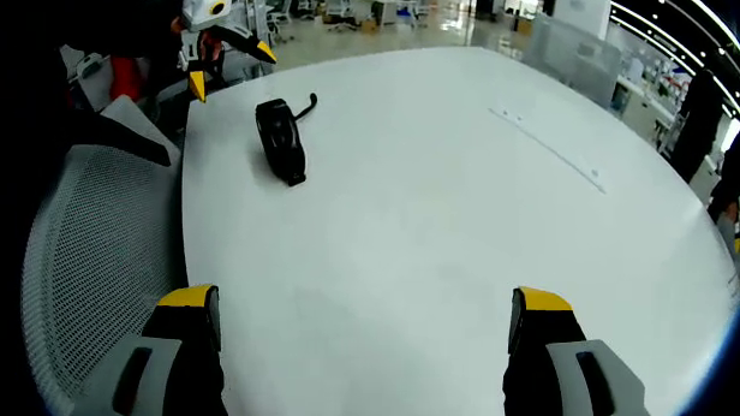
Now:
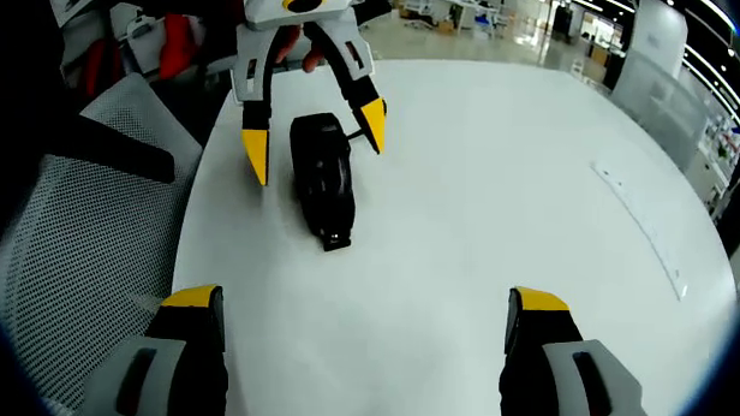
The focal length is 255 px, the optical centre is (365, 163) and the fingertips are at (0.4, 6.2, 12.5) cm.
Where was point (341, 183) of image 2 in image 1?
[293, 137]
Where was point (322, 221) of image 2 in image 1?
[285, 166]
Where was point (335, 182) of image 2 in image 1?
[289, 136]
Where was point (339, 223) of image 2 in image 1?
[296, 165]
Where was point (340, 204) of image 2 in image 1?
[294, 152]
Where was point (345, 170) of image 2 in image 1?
[296, 129]
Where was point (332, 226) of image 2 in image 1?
[291, 168]
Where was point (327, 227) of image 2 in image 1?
[289, 170]
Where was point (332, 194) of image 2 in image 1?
[288, 145]
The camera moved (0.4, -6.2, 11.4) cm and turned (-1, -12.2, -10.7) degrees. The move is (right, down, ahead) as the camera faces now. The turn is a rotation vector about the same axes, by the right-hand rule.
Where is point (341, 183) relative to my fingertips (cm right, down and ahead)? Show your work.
In image 1: (293, 137)
Lens distortion: small
Without the rotation = (293, 137) rotated by (1, 12.2, 10.7) degrees = (355, 126)
Disparity in y = 126 − 183 = -57 px
Pixels from centre = 126 − 163 = -37 px
Depth = (focal length × move down − pixels from centre × move ahead) / disparity = (255 × (-6.2) − (-37) × 11.4) / (-57) = (-1581 − (-421.8)) / (-57) = -1159.2 / (-57) = 20.3 cm
Right of the camera = (x − centre x) × depth / focal length = (341 − 365) × 20.3 / 255 = -1.9 cm
Down from the camera = (y − centre y) × depth / focal length = (183 − 163) × 20.3 / 255 = 1.6 cm
Offset = (right, down, depth) − fingertips = (-1.9, 1.6, 20.3) − (0.4, 6.2, 12.5) = (-2.3, -4.6, 7.8) cm
Between the fingers? no
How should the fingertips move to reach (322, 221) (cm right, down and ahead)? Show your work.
In image 1: (285, 166)
Lens distortion: small
Without the rotation = (285, 166) rotated by (1, 12.2, 10.7) degrees = (343, 152)
Disparity in y = 152 − 221 = -69 px
Pixels from centre = 152 − 163 = -11 px
Depth = (focal length × move down − pixels from centre × move ahead) / disparity = (255 × (-6.2) − (-11) × 11.4) / (-69) = (-1581 − (-125.4)) / (-69) = -1455.6 / (-69) = 21.1 cm
Right of the camera ≈ -3.7 cm
Down from the camera ≈ 5.0 cm
Offset = (right, down, depth) − fingertips = (-3.7, 5.0, 21.1) − (0.4, 6.2, 12.5) = (-4.1, -1.2, 8.6) cm
Between the fingers? no
